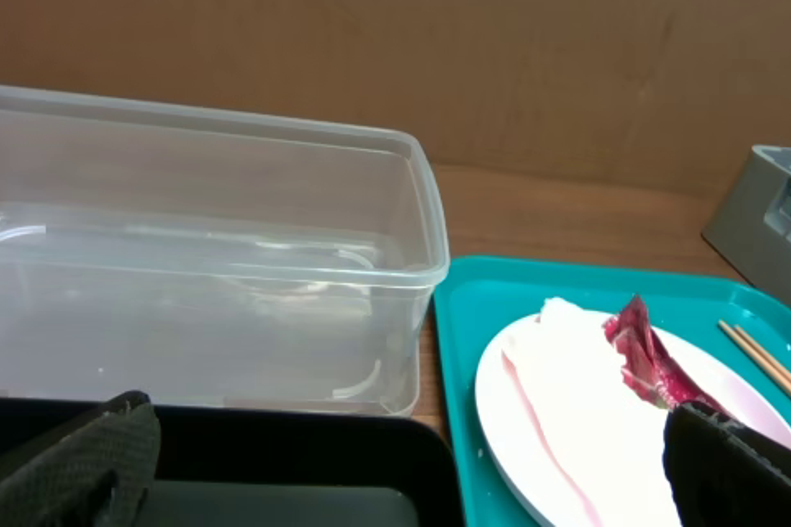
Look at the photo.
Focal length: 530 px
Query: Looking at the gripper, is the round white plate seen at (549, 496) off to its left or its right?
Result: right
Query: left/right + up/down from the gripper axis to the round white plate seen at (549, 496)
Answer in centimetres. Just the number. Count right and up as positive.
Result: [6.7, -16.0]
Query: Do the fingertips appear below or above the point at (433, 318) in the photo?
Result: below
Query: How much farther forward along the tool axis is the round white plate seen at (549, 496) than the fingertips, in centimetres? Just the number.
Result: 10.8
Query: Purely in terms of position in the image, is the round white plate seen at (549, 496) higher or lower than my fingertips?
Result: lower
